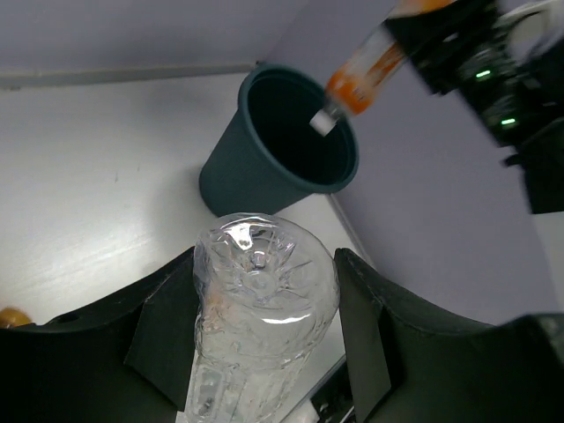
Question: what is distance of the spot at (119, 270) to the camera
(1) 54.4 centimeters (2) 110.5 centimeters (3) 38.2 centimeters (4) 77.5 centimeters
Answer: 1

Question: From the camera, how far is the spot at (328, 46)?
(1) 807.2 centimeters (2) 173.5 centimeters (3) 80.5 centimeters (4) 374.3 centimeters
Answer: 3

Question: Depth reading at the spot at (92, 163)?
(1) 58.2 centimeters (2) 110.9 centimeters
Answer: 1

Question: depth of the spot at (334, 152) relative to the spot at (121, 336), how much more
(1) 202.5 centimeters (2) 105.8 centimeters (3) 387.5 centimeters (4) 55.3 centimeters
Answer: 4

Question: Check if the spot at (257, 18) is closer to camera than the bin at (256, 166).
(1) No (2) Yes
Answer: 1

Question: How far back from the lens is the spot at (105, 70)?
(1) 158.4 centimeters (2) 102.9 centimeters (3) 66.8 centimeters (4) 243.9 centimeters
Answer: 3

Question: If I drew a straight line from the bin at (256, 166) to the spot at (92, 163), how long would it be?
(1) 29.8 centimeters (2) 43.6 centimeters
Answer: 1

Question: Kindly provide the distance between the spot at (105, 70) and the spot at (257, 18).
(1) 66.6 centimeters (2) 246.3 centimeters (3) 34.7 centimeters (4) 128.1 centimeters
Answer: 3

